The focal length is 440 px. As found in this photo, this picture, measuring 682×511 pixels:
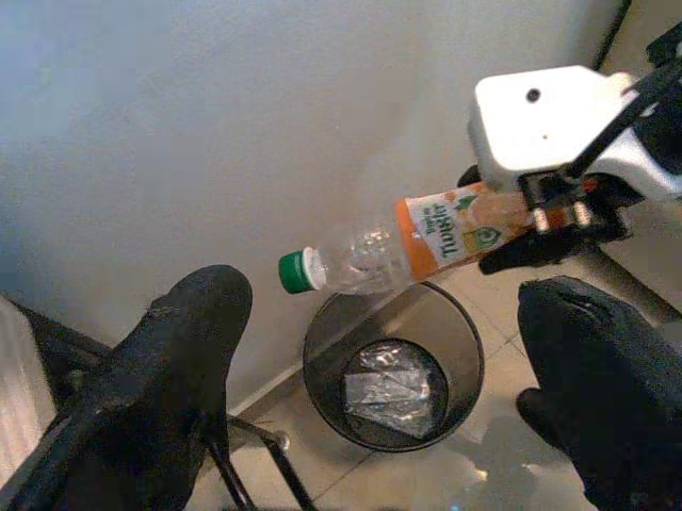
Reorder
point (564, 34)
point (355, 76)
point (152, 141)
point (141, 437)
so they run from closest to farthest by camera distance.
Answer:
point (141, 437)
point (152, 141)
point (355, 76)
point (564, 34)

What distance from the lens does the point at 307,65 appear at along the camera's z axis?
346 millimetres

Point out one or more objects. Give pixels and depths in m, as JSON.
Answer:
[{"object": "empty juice bottle", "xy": [411, 243], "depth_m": 0.256}]

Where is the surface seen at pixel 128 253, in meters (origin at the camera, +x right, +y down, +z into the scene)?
(-0.182, -0.004, 0.365)

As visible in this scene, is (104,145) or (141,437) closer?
(141,437)

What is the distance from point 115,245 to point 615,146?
1.132 ft

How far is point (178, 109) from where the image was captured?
0.992ft

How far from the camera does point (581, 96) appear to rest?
15.7 centimetres

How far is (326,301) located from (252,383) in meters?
0.211

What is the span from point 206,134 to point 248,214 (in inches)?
4.33

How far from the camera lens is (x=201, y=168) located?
35.2cm

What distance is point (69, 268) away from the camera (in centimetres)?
33.8

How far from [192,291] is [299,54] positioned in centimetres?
29.9

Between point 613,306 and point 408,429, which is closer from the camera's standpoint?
point 613,306

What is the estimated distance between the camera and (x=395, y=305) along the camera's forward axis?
0.827 m

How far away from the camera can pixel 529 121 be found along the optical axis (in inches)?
6.03

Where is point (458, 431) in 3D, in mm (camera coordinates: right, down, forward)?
(208, 318, 804)

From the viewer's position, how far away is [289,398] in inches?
33.55
